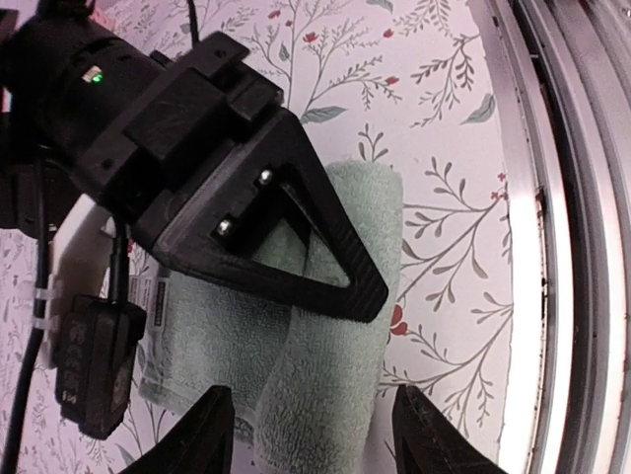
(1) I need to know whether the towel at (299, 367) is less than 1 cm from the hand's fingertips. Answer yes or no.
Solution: no
